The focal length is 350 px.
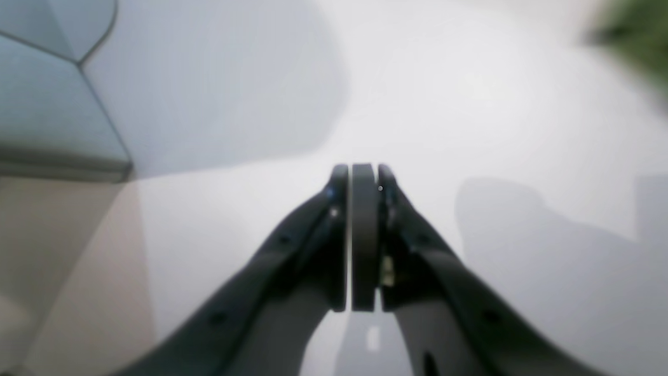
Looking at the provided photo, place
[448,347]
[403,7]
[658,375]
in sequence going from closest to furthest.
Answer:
[448,347], [658,375], [403,7]

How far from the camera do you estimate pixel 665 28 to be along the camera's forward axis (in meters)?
0.147

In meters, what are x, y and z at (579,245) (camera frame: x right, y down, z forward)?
(0.121, 0.028, 0.159)

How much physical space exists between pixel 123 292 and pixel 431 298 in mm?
278

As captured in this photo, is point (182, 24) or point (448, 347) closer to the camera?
point (448, 347)

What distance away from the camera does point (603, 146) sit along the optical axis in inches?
6.17

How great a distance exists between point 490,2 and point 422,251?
6.51 inches

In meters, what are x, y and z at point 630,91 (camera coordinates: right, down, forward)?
(0.139, -0.045, 0.153)

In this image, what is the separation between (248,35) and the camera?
0.245 m

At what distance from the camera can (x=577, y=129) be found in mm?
162

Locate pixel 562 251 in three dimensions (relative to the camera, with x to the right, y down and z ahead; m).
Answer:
(0.114, 0.032, 0.163)

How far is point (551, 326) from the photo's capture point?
0.535ft

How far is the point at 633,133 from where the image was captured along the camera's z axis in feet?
0.497

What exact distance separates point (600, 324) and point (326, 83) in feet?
0.649

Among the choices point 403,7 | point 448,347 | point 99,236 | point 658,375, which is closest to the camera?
point 448,347

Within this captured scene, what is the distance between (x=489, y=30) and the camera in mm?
181

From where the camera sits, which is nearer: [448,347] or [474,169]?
[448,347]

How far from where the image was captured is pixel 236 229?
24.1 cm

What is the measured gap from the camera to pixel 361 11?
8.37 inches

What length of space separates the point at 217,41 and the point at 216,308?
0.234m

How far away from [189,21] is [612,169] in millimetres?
283

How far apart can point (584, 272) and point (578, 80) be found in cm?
9.4

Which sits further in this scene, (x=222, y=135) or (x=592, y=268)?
(x=222, y=135)
